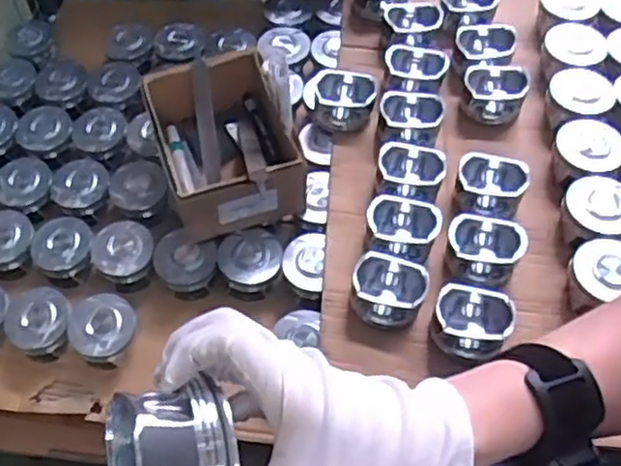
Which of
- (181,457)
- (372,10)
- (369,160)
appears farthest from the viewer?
(372,10)

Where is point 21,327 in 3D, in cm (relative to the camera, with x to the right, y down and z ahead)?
(-32.0, 10.5, 72.7)

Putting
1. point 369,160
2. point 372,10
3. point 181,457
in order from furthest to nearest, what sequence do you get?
1. point 372,10
2. point 369,160
3. point 181,457

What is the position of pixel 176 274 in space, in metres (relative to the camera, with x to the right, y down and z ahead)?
(-0.154, 0.047, 0.771)

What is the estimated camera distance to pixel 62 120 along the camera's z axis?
0.88 meters

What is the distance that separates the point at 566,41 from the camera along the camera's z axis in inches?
35.77

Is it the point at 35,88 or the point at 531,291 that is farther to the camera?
the point at 35,88

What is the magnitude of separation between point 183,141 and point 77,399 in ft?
1.09

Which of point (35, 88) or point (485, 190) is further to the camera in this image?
point (35, 88)

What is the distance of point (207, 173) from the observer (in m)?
0.81

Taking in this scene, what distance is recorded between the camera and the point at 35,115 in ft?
2.88

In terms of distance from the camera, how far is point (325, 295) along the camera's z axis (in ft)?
2.47

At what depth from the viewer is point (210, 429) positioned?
322mm

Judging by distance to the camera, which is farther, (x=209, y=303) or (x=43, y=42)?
(x=43, y=42)

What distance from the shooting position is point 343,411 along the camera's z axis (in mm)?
321

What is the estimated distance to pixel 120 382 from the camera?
0.75m

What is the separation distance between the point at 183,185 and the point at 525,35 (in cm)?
53.1

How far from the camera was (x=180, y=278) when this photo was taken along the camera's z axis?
0.77 metres

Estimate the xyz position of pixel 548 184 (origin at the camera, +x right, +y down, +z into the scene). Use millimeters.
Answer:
(284, -58, 858)

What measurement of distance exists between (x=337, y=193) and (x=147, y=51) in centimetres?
36.4

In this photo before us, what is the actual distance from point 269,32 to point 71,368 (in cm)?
53.2

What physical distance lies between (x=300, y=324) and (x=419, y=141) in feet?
0.89

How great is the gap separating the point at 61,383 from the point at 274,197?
32.2cm
